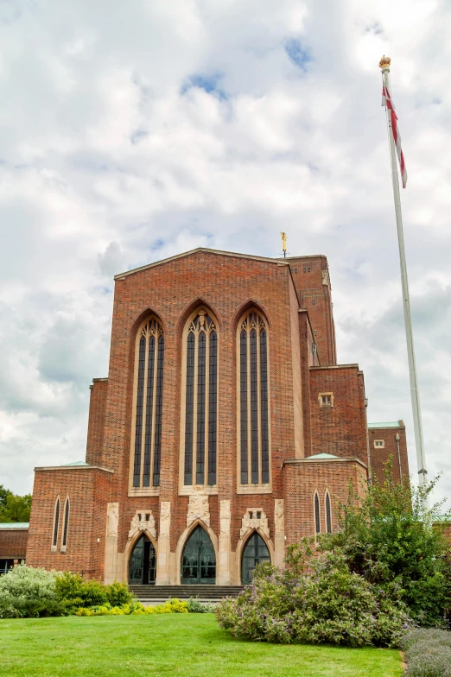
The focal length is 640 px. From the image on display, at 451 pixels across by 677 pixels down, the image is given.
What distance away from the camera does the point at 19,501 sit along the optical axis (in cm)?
5359

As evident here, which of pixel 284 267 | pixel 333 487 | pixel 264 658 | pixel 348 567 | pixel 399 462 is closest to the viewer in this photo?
pixel 264 658

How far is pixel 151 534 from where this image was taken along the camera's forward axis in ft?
92.6

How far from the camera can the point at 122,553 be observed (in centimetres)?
2805

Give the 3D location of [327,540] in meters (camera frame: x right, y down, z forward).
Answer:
(2.45, 4.82, 15.39)

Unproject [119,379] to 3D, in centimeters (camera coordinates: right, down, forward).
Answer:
(-501, 194, 3052)

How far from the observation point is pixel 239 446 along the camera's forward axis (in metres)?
28.8

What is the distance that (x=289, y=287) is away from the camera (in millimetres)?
30594

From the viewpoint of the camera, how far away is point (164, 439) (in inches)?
1141

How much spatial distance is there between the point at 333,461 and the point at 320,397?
7.08 m

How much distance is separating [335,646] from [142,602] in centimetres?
1493

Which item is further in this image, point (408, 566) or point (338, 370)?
point (338, 370)

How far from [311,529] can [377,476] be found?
21.9m

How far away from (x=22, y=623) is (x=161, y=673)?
26.7 ft

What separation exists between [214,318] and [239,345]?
186 centimetres

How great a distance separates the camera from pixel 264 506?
27.6 meters

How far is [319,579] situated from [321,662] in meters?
2.98

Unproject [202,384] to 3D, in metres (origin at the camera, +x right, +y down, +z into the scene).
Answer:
(-1.07, 2.16, 30.14)

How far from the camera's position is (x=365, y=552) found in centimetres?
1460

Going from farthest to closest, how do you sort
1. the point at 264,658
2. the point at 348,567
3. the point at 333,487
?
1. the point at 333,487
2. the point at 348,567
3. the point at 264,658

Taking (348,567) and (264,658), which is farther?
(348,567)

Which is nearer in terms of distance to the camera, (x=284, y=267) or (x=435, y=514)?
(x=435, y=514)

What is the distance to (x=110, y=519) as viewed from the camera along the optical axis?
92.6 feet
